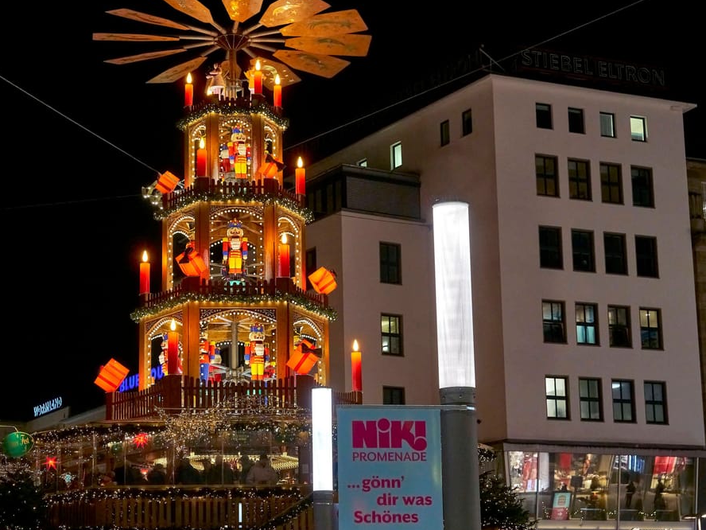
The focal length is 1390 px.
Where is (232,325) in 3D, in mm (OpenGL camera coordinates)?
(-3313, -1673, -38077)

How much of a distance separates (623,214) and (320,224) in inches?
476

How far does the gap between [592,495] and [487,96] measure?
15830 mm

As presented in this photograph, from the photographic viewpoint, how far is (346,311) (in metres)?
52.6

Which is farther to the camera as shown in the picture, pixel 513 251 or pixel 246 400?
pixel 513 251

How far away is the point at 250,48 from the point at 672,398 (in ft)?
81.5

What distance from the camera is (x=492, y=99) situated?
53699mm

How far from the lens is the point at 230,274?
37.1 m

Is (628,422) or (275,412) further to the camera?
(628,422)

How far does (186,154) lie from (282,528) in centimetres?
1617

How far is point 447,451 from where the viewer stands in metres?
11.1

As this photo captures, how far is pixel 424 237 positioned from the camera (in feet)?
183

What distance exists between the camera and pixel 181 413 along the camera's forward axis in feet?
105

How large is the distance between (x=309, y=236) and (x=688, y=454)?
17.2 meters

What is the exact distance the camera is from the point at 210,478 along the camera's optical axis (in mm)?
31357

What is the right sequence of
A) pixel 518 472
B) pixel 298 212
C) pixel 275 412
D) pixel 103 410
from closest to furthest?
1. pixel 275 412
2. pixel 298 212
3. pixel 518 472
4. pixel 103 410

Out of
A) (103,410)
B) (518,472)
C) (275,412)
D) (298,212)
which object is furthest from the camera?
(103,410)

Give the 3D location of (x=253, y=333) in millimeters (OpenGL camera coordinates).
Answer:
(-2668, -1840, -37039)

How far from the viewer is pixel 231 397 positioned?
33.5 m

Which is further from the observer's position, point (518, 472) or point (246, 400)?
point (518, 472)

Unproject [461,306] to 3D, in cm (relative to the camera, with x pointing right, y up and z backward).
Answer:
(87, -33, -1113)

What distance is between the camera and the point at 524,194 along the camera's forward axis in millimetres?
53669

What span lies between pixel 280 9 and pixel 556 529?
2531cm
